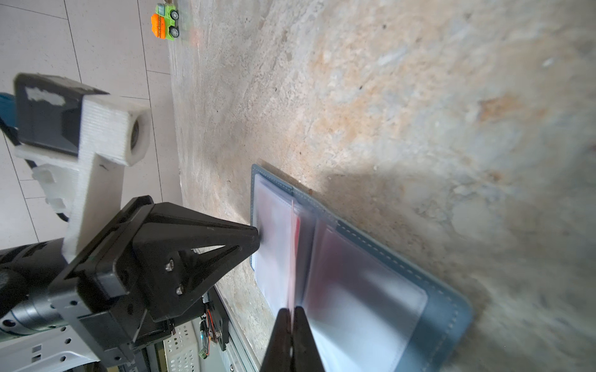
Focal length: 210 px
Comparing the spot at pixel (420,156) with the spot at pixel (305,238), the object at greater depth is the spot at pixel (305,238).
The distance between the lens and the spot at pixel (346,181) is 0.109 m.
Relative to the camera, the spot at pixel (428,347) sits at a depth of 0.080 m.
